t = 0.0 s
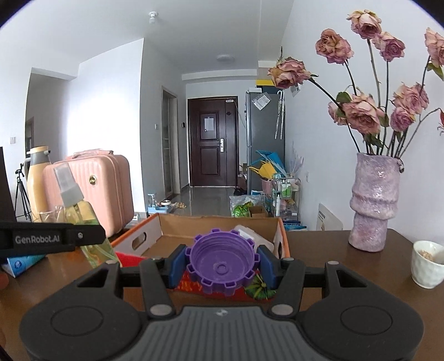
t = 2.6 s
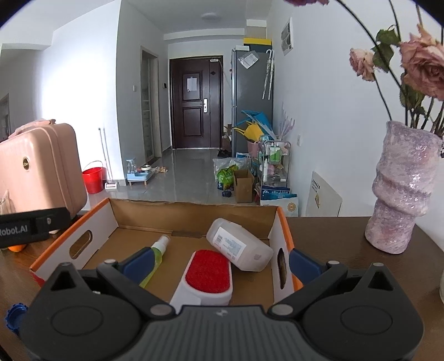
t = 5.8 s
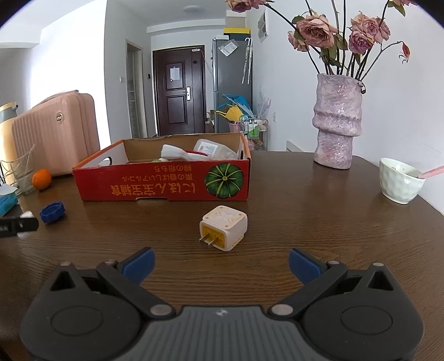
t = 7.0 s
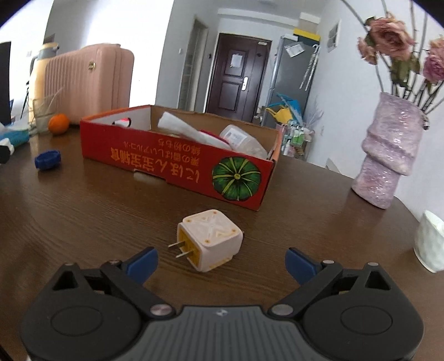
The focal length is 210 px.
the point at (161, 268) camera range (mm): 159
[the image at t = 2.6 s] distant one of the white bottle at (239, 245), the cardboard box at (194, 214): cardboard box
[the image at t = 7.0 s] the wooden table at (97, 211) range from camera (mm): 200
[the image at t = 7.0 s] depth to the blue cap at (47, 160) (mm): 237
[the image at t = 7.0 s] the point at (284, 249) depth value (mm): 206
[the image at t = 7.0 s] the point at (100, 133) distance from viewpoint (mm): 264
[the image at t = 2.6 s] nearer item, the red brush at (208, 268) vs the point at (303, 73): red brush at (208, 268)
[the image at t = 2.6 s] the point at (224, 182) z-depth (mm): 2349
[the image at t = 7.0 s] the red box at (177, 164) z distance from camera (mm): 253
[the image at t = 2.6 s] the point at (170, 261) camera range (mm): 308
